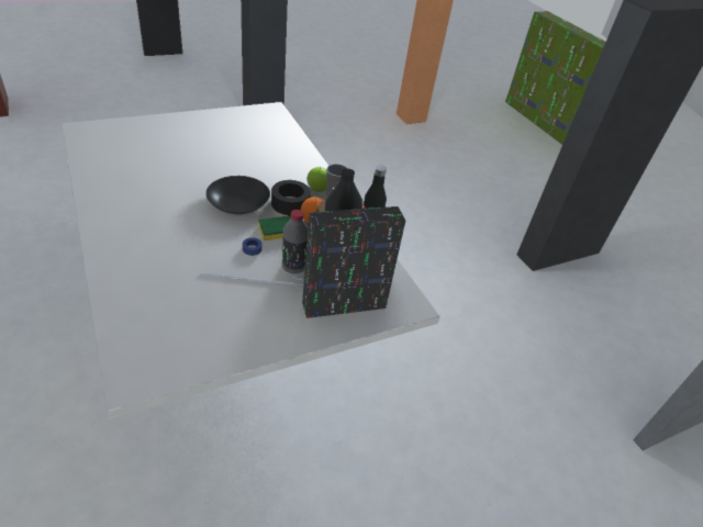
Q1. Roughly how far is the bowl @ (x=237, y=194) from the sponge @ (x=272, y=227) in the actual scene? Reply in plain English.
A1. The sponge @ (x=272, y=227) lies at a distance from the bowl @ (x=237, y=194) of about 0.21 metres.

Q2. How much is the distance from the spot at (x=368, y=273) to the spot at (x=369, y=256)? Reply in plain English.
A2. The segment joining the spot at (x=368, y=273) and the spot at (x=369, y=256) has a length of 0.05 metres.

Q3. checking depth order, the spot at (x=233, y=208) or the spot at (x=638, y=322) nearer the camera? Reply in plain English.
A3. Between the spot at (x=233, y=208) and the spot at (x=638, y=322), the one that comes first in depth is the spot at (x=233, y=208).

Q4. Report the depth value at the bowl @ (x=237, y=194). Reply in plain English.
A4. Measured from the camera, the bowl @ (x=237, y=194) is 1.62 metres away.

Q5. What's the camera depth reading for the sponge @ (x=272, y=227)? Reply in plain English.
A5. Relative to the camera, the sponge @ (x=272, y=227) sits at a depth of 1.49 metres.

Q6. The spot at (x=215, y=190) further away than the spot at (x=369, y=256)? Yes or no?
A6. Yes

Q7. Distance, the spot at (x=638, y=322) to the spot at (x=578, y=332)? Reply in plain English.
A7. From the spot at (x=638, y=322) to the spot at (x=578, y=332) it is 0.34 metres.

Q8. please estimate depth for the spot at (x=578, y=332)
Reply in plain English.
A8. The camera depth at the spot at (x=578, y=332) is 2.47 metres.

